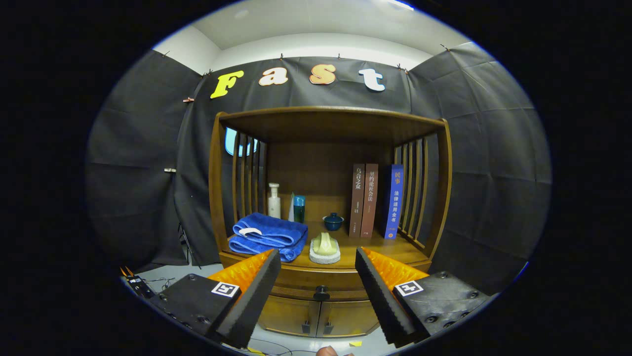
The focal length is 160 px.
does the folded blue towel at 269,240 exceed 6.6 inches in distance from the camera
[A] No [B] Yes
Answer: B
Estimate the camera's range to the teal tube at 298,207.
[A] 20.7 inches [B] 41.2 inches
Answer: A
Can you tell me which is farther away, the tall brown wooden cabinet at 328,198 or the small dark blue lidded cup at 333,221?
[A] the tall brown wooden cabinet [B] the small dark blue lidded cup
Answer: A
